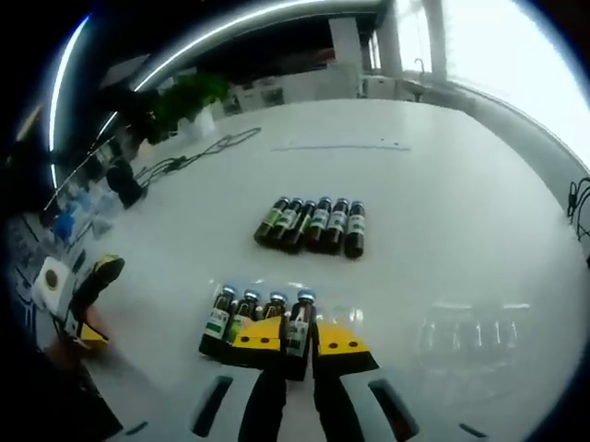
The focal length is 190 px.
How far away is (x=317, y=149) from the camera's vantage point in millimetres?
374

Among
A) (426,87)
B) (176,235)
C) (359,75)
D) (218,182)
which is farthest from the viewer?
(359,75)

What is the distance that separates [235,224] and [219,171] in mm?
201

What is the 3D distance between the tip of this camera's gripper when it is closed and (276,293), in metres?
0.042

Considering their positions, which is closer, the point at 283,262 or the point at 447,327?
the point at 447,327

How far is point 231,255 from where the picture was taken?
21.4cm

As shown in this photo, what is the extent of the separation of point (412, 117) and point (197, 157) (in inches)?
27.11

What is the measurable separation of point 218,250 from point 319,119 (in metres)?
0.497

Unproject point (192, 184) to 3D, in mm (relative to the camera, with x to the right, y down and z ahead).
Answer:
(-251, -93, 374)

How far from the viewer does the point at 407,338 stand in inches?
4.76

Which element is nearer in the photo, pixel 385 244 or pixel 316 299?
pixel 316 299

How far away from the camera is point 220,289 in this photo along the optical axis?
0.598 ft

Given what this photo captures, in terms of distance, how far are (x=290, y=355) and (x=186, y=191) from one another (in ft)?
1.273

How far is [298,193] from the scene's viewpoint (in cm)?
27.4

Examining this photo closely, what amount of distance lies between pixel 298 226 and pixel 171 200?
320 millimetres

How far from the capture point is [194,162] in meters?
0.481

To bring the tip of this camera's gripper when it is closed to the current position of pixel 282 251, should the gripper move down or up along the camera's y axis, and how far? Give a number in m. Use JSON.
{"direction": "up", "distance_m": 0.029}

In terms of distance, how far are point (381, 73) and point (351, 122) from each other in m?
3.199

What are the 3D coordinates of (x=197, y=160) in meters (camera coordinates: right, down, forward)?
(-0.313, -0.192, 0.484)

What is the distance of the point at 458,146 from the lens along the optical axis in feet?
1.076

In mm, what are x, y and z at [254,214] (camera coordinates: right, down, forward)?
(-69, -17, 259)

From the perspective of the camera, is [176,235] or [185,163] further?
[185,163]

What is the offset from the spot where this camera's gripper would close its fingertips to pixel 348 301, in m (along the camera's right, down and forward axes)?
(0.025, 0.009, 0.028)

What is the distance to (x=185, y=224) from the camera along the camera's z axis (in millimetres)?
275

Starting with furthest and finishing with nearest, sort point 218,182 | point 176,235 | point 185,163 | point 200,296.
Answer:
point 185,163
point 218,182
point 176,235
point 200,296

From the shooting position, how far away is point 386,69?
2.257 meters

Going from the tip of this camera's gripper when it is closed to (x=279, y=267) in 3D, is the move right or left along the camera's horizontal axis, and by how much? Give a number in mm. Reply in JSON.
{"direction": "left", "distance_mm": 37}
